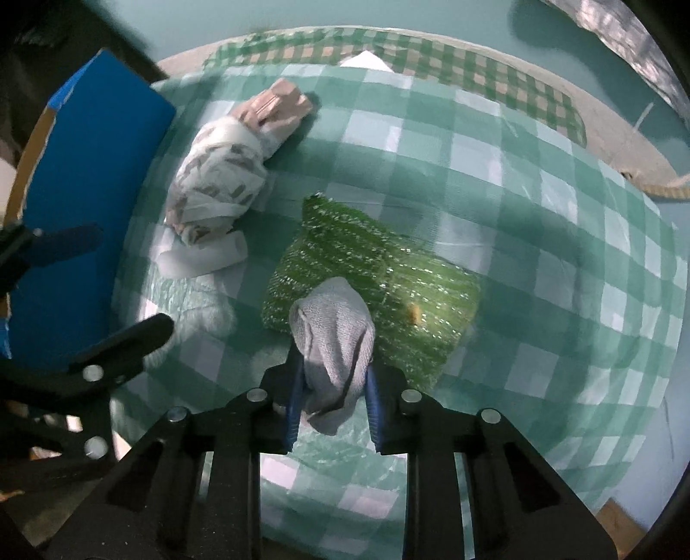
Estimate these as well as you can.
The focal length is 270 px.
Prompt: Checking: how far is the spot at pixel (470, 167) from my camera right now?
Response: It's 13.9 cm away.

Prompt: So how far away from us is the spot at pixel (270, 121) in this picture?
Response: 13.8 cm or so.

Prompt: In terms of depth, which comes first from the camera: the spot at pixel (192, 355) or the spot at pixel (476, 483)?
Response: That's the spot at pixel (476, 483).

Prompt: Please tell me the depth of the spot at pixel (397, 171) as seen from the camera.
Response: It's 14.7 cm away.

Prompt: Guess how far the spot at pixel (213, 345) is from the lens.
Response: I'd say 15.9 cm.

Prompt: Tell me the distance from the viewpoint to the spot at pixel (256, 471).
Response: I'd say 5.3 cm.

